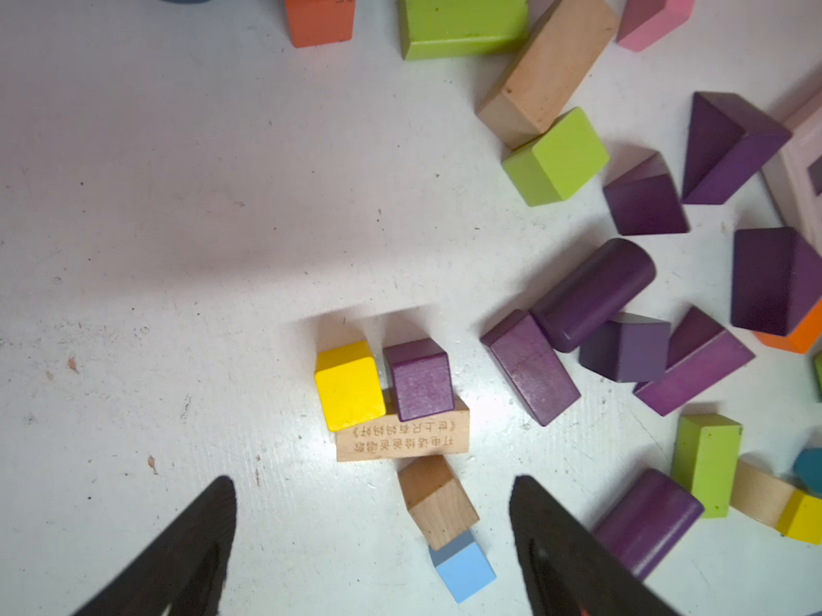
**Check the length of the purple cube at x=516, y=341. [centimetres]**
6.1 cm.

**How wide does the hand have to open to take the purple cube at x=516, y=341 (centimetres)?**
2.8 cm.

